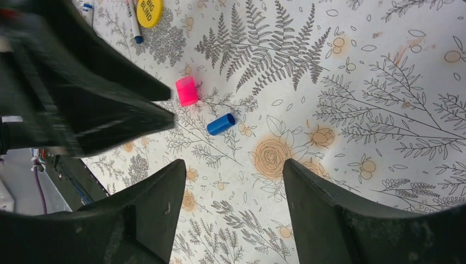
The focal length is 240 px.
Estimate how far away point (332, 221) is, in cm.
7.5
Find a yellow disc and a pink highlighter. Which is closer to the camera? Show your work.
Yellow disc: pixel (149, 11), depth: about 32.6 cm
Pink highlighter: pixel (185, 83), depth: about 28.7 cm
Depths: 28.7 < 32.6
Closer to the camera: pink highlighter
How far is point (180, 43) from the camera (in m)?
0.306
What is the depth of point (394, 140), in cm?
18.8
